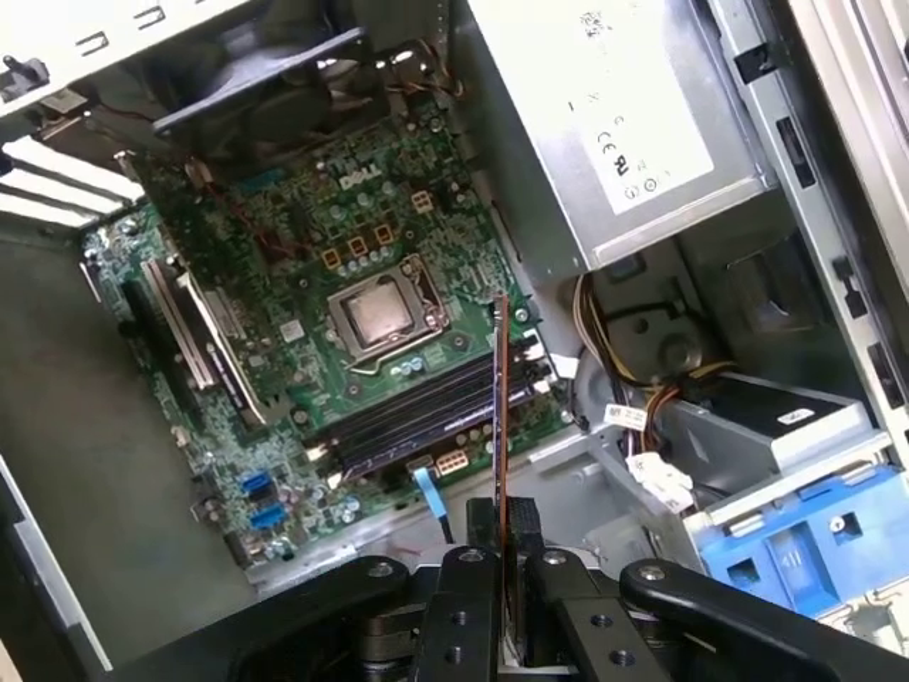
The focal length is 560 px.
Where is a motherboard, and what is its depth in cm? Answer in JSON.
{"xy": [301, 311], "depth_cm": 36.1}
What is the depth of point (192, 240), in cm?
30.7
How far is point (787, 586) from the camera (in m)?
0.214
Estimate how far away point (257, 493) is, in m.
0.364
